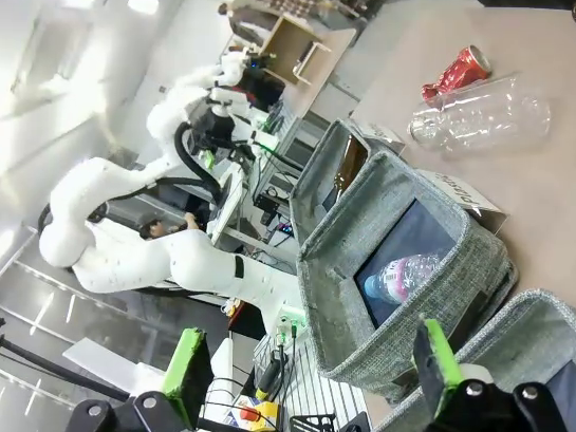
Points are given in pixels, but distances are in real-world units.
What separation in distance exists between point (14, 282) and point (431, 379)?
436.5 centimetres

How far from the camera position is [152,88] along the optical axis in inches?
195.52

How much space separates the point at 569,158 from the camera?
1.063 ft

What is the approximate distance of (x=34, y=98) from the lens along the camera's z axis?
2.77 metres

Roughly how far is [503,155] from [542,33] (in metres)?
0.21

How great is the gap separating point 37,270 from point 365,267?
162.93 inches

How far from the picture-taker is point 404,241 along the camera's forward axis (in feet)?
1.77

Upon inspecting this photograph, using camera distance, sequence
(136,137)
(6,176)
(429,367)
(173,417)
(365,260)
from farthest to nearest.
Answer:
(136,137) > (6,176) > (365,260) > (429,367) > (173,417)

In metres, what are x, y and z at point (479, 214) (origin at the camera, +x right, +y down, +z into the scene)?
(0.208, -0.002, 0.384)

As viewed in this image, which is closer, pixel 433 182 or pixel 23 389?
pixel 433 182

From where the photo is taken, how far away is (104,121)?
4.24 m

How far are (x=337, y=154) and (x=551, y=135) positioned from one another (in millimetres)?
520

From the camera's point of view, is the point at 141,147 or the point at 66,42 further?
the point at 141,147

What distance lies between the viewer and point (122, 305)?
13.031ft

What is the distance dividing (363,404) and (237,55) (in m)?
2.24

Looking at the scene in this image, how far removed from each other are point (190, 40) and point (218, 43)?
391 mm

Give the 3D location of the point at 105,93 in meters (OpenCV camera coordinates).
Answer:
(-2.105, -1.418, 3.940)

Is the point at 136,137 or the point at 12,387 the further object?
the point at 136,137

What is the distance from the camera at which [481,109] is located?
1.634 ft

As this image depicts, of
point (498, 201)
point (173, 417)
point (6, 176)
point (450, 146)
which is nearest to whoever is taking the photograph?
point (173, 417)

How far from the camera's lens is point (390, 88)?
833 mm

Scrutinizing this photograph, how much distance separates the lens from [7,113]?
2510 millimetres

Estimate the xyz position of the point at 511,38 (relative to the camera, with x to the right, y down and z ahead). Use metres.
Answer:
(0.344, -0.282, 0.486)
